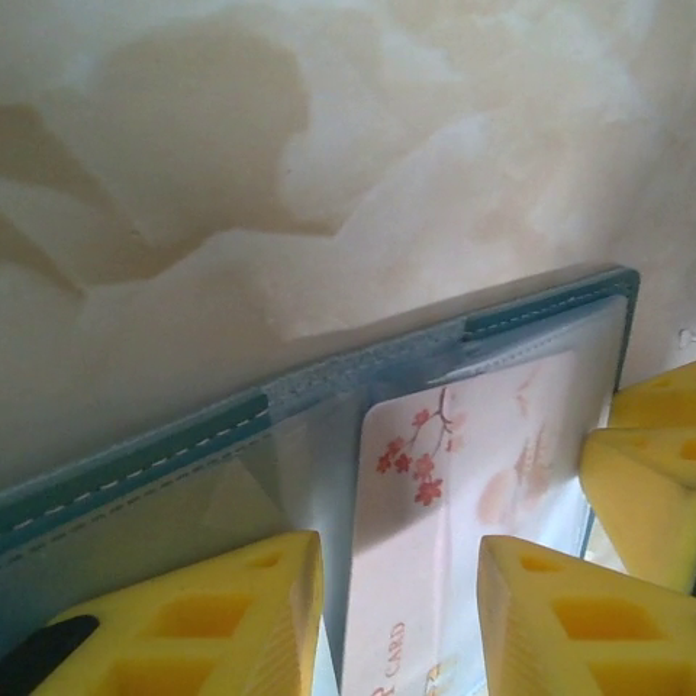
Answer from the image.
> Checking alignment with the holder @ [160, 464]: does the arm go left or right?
Left.
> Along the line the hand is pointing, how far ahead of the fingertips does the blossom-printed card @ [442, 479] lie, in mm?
11 mm.
